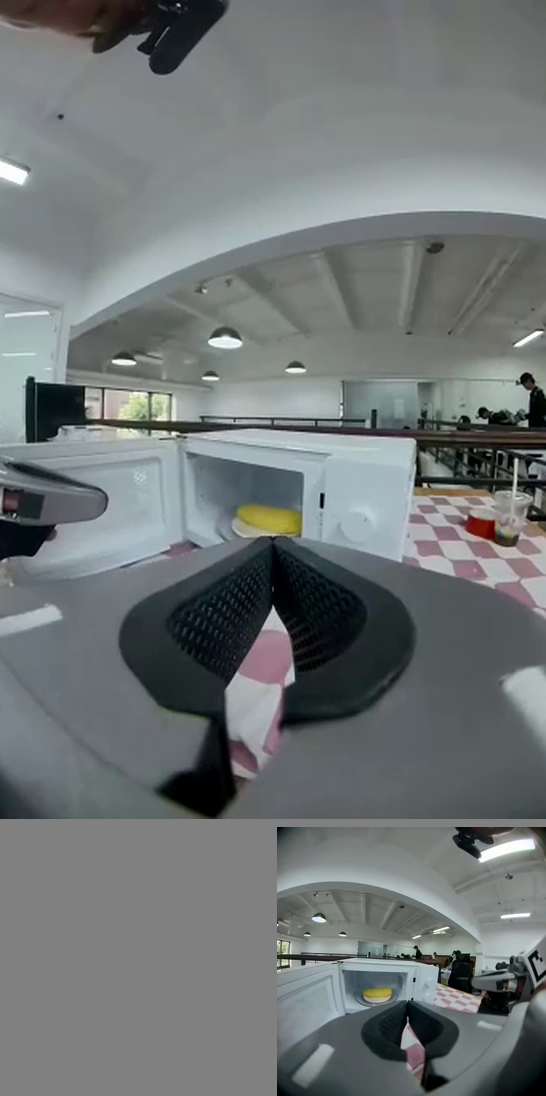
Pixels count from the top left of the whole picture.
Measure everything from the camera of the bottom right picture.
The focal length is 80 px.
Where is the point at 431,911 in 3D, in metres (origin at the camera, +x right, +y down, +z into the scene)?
(0.483, -1.188, 1.686)

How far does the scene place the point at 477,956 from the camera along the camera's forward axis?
13.444 ft

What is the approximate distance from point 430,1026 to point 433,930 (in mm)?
5347

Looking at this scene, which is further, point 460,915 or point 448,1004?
point 460,915

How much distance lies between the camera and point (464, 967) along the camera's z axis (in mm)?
1377

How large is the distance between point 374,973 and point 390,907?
390.1 cm

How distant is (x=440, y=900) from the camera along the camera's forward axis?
170.9cm

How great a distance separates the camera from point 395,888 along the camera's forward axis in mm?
1096

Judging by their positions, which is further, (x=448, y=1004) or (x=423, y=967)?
(x=448, y=1004)

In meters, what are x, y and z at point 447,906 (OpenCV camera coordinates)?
(1.029, -1.525, 1.875)

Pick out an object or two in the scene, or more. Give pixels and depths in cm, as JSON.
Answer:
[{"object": "corn", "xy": [377, 992], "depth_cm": 38.2}]

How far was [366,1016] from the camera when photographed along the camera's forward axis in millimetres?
54

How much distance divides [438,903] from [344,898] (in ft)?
11.88

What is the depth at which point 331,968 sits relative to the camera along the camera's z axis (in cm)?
18.7

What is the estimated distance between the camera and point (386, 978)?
0.58m

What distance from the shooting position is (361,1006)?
0.978ft

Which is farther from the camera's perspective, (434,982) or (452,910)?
(452,910)

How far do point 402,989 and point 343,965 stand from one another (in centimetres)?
31.1
